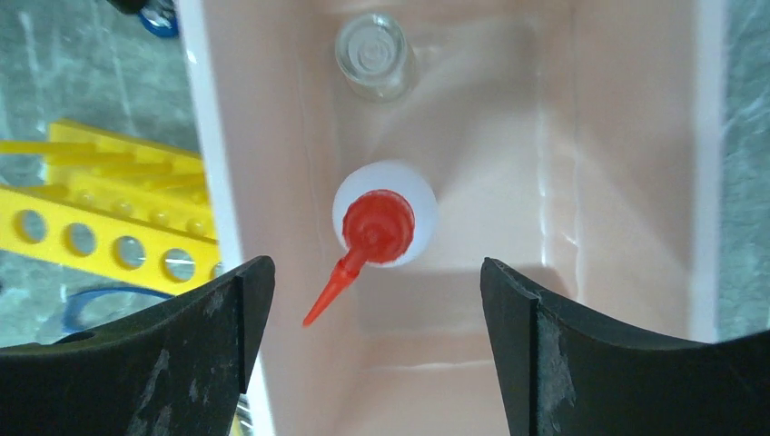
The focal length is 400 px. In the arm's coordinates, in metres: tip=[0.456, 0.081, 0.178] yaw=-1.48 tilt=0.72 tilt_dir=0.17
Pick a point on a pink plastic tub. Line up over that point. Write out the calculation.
Pink plastic tub: pixel (617, 136)
Spot straight below the gripper: (382, 251)
Gap right in the picture ≈ 0.124 m
Gap up in the picture ≈ 0.051 m
Picture right, in the arm's axes = (cos(yaw), sin(yaw)) = (cos(-1.48), sin(-1.48)) = (0.091, -0.996)
Picture up, in the arm's axes = (-sin(yaw), cos(yaw)) = (0.996, 0.091)
Move = gap right × picture right + gap up × picture up = 0.124 × (0.091, -0.996) + 0.051 × (0.996, 0.091) = (0.062, -0.119) m
Goal = tip + move = (0.456, 0.081) + (0.062, -0.119) = (0.518, -0.038) m
Distance to move = √(0.062² + (-0.119)²) = 0.134 m
Lined up before the move (within 0.02 m)? 0.134 ≥ 0.02, so no
